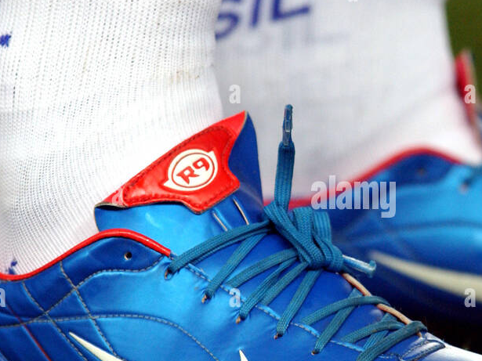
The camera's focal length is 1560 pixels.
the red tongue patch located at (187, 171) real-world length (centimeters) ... 7.6
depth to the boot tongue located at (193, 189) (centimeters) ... 68.9
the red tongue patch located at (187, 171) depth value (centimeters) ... 69.0
